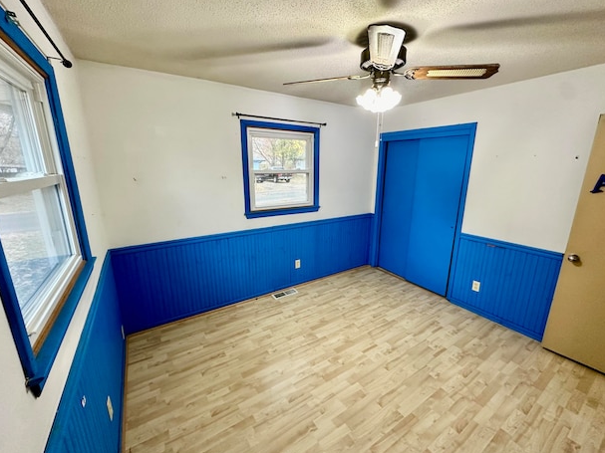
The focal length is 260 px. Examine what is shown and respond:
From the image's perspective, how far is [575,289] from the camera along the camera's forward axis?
213 cm

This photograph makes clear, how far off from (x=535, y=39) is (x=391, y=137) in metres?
2.03

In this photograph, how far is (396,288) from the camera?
3.48m

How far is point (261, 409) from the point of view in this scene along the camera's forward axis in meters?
1.77

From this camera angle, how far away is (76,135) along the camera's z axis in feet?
5.60

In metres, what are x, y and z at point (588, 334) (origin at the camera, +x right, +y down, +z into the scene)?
(2.36, 0.89, 2.08)

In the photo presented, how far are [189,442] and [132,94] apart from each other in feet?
8.60

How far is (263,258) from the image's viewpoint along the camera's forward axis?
318 cm

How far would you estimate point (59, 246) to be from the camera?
1.34 meters

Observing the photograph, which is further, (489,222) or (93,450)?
(489,222)

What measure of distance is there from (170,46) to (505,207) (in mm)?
3230

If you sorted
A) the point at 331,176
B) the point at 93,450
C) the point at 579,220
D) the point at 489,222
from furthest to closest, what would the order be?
the point at 331,176 > the point at 489,222 > the point at 579,220 > the point at 93,450

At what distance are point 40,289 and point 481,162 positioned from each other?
138 inches

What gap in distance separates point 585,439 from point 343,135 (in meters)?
3.44

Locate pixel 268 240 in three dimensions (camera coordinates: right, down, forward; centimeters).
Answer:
(-41, 17, 317)

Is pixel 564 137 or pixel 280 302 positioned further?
pixel 280 302

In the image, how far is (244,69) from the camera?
2.19m

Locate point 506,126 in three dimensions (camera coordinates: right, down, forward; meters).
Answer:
(2.00, -0.97, 2.48)

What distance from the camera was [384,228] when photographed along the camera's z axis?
157 inches

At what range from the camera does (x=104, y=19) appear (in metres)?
1.46

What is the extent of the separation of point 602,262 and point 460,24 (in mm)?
2116

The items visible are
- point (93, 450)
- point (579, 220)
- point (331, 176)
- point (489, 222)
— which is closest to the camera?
point (93, 450)

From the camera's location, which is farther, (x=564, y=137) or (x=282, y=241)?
(x=282, y=241)
